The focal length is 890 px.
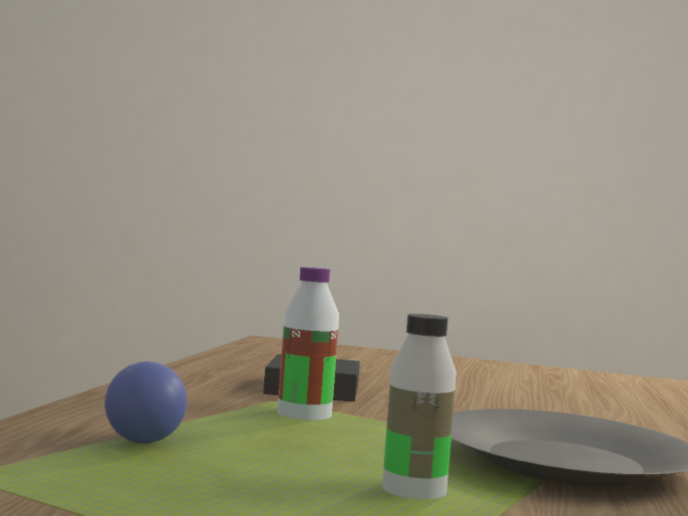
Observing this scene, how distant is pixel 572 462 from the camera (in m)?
0.76

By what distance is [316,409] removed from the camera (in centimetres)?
86.5

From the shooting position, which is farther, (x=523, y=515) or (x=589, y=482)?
(x=589, y=482)

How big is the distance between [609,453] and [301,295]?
12.68 inches

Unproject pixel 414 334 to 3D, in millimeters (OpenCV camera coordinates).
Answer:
(51, 55, 642)

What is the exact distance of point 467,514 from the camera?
1.992 feet

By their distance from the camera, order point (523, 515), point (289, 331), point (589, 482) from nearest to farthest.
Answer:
point (523, 515) < point (589, 482) < point (289, 331)

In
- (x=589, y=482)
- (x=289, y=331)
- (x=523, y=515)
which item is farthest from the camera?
(x=289, y=331)

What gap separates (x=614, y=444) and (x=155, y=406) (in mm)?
421

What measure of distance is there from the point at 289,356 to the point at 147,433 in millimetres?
197

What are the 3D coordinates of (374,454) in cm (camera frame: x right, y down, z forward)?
(2.6, 16.7, 75.1)

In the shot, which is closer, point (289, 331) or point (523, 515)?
point (523, 515)

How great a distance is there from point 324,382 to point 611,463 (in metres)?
0.28

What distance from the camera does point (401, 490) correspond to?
2.087ft

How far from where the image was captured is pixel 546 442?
82.6 centimetres

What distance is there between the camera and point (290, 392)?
2.840 feet

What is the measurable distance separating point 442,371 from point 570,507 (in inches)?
5.41

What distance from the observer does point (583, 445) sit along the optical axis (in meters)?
0.82

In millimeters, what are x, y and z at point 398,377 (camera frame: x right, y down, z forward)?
(39, 86, 640)

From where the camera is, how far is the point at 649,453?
0.79 metres

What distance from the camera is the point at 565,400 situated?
3.552 ft

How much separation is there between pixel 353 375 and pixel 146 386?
31.8 cm
